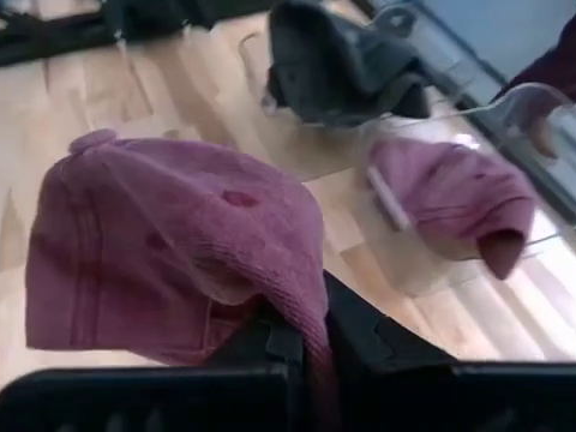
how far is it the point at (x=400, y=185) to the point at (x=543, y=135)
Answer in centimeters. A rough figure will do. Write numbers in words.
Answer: Twenty-five centimetres
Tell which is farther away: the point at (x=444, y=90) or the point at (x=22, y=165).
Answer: The point at (x=444, y=90)
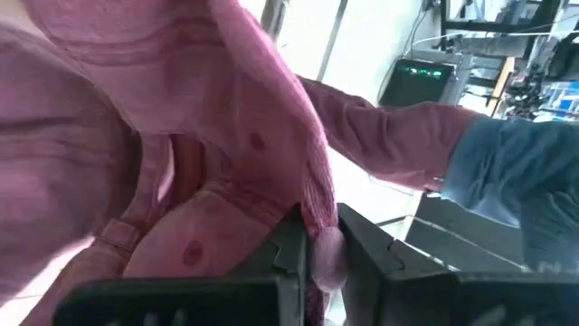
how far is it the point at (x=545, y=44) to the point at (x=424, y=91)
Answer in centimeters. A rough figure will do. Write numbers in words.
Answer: One hundred eleven centimetres
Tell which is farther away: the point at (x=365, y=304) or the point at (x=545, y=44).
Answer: The point at (x=545, y=44)
